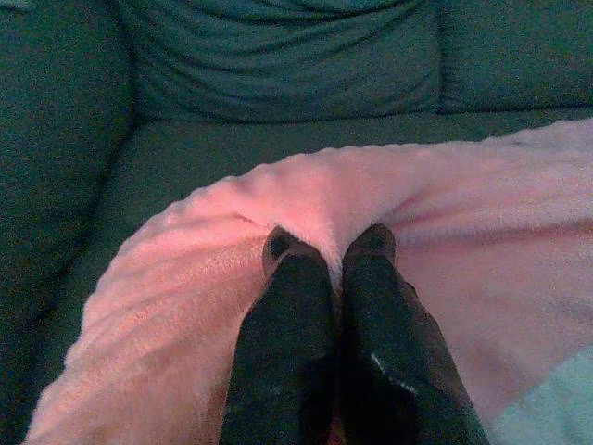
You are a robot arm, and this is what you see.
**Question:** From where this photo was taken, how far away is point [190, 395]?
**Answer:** Approx. 7.4 centimetres

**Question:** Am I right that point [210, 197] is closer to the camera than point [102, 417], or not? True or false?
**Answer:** False

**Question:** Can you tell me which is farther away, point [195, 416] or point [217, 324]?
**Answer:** Point [217, 324]

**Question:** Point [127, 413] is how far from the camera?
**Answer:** Approx. 7.3 centimetres

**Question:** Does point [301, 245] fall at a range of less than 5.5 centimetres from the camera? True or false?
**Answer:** False

